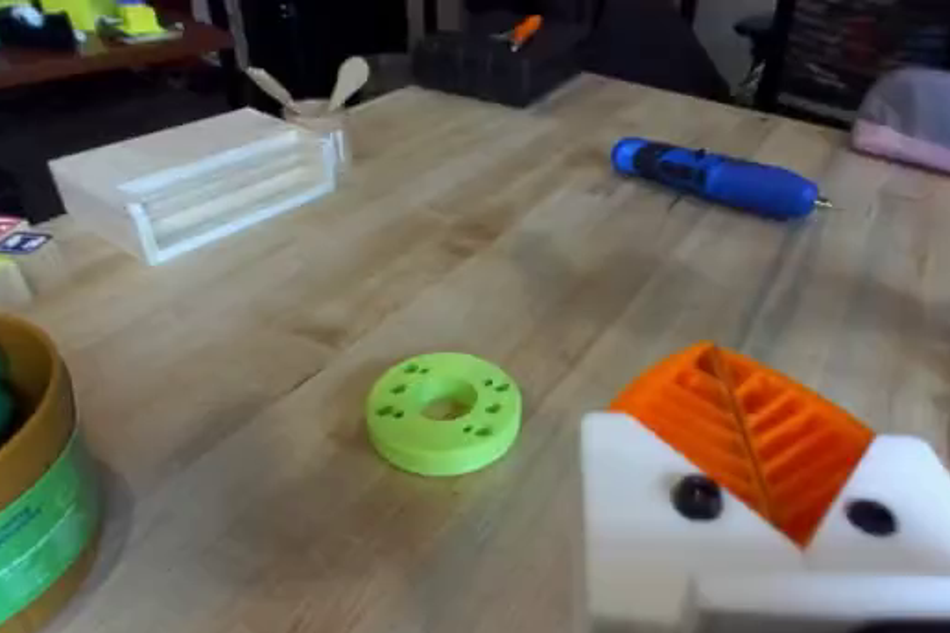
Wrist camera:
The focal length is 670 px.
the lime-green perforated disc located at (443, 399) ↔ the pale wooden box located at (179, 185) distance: 31.6cm.
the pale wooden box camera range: 54.8cm.
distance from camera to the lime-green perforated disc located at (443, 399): 41.4cm.
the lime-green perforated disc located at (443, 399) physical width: 8.7cm.
